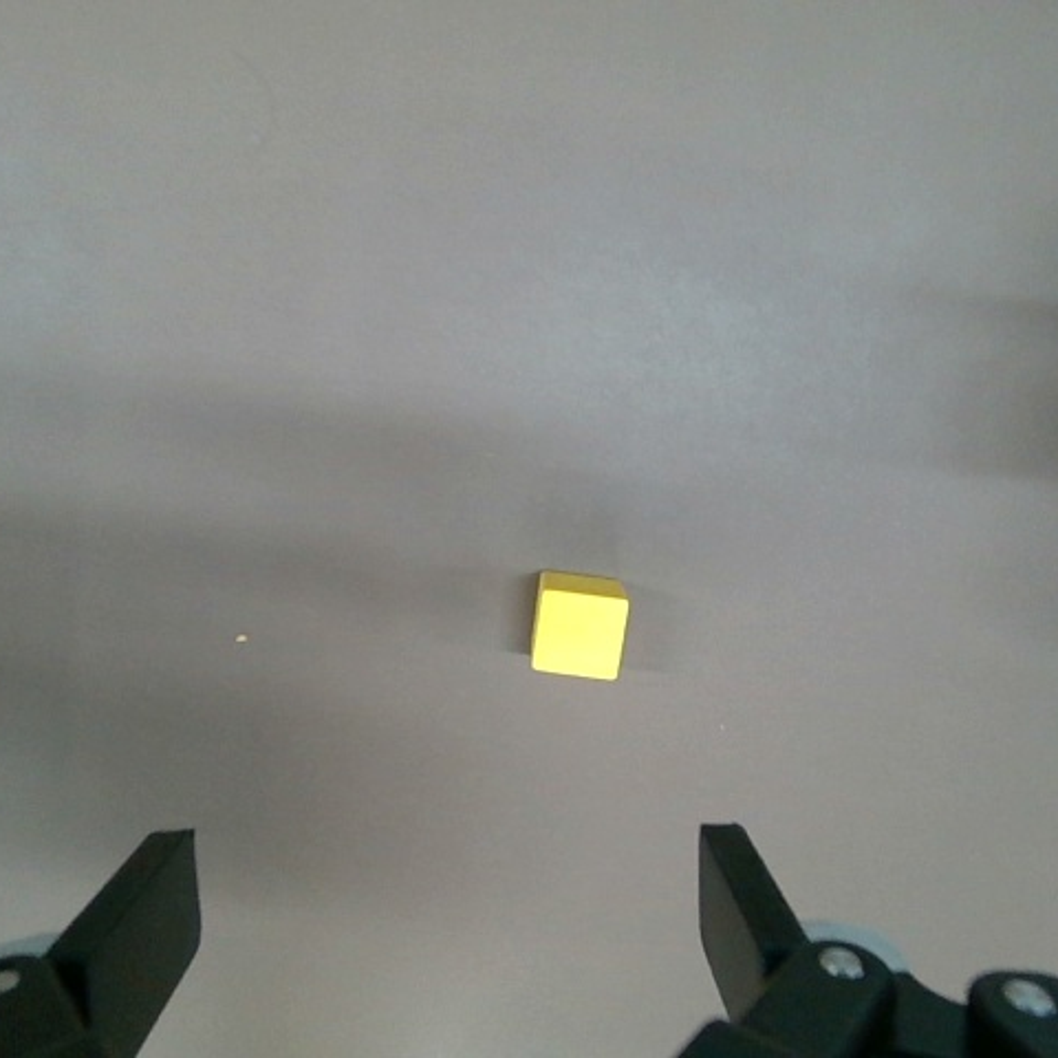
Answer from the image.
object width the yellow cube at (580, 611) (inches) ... 2
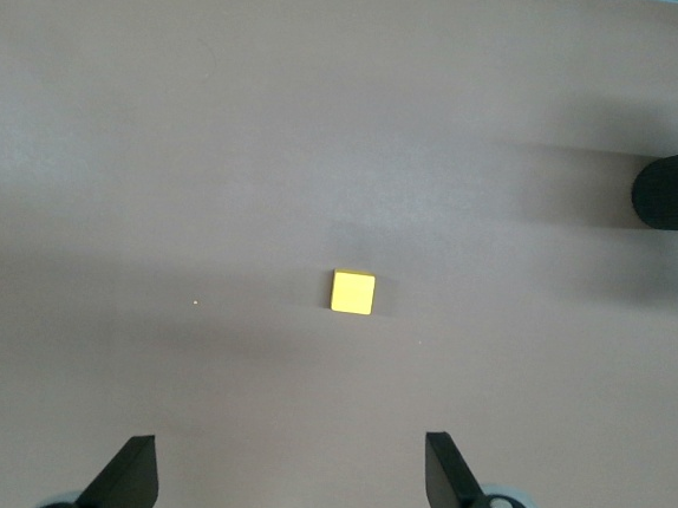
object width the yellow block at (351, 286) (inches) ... 2
